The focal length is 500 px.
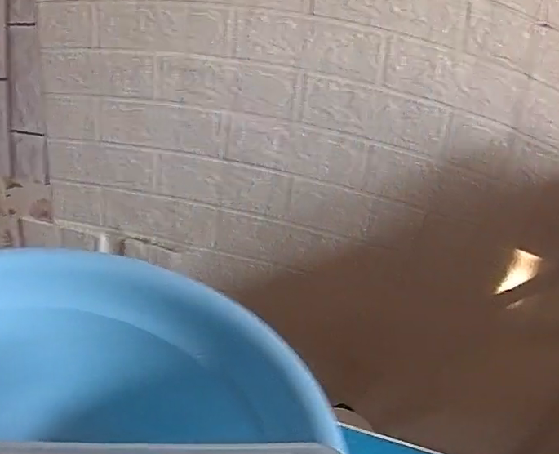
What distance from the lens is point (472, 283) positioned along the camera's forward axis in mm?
725

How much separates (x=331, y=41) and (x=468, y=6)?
0.630ft

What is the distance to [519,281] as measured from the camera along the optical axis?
0.705m

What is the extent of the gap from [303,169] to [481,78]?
11.28 inches

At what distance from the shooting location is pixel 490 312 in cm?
73.5

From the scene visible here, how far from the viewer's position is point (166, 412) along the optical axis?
220 mm

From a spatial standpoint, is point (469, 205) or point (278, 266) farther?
point (278, 266)

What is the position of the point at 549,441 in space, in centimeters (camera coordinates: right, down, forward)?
(54.7, 35.0, 80.2)

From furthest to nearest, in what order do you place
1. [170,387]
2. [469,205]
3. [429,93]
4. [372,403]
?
1. [372,403]
2. [469,205]
3. [429,93]
4. [170,387]

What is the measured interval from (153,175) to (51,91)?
0.705ft

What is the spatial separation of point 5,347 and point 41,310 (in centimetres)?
2.9

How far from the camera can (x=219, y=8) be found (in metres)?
0.632

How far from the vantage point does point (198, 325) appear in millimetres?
220

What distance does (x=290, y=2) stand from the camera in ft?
2.012

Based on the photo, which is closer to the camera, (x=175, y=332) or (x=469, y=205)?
(x=175, y=332)

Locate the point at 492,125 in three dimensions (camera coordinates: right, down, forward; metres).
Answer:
(0.292, -0.149, 0.628)

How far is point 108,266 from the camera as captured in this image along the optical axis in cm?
23.6

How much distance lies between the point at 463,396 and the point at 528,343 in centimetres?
15.4

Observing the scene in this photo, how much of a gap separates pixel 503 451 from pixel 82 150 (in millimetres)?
927

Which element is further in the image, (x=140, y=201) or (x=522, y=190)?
(x=140, y=201)

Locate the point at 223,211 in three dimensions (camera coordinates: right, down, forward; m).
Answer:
(-0.084, -0.023, 0.759)

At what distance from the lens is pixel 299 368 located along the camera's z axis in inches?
7.53

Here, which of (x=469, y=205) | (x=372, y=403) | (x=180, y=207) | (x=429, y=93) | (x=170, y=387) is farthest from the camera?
(x=372, y=403)
